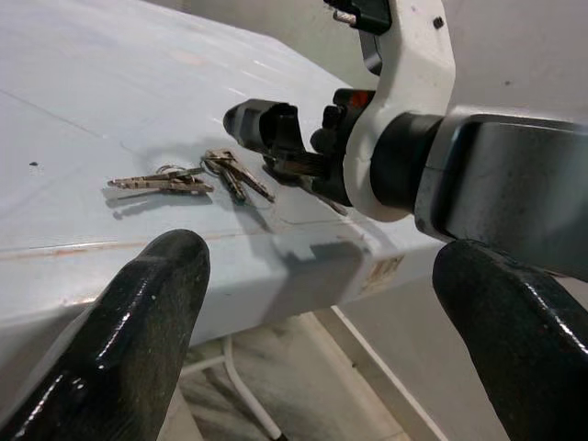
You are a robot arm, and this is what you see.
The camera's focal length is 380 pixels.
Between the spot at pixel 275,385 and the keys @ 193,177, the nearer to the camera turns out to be the keys @ 193,177.
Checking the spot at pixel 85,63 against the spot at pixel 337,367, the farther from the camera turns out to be the spot at pixel 337,367.
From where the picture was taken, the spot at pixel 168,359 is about 74 millimeters away.
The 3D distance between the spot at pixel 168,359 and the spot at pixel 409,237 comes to 220 millimeters.
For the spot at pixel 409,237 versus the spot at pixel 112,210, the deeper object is the spot at pixel 409,237.
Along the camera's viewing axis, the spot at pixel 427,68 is 180 millimeters out.
